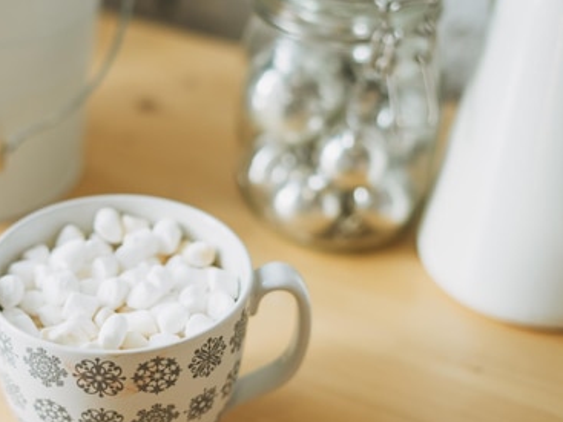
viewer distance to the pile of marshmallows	67.1 centimeters.
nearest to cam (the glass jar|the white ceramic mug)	The white ceramic mug.
